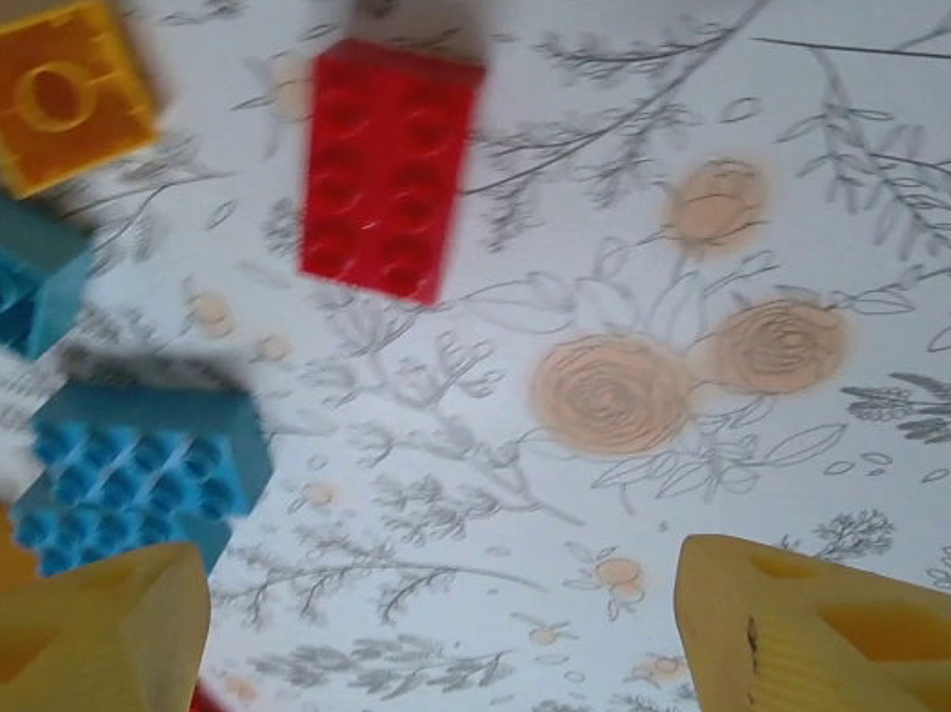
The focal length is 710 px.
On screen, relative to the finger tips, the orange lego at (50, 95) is higher.
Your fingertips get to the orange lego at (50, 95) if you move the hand 3 inches to the left, 2 inches up and 3 inches forward.
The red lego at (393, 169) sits 3 inches from the gripper's fingertips.
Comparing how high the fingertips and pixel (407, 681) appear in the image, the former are higher.
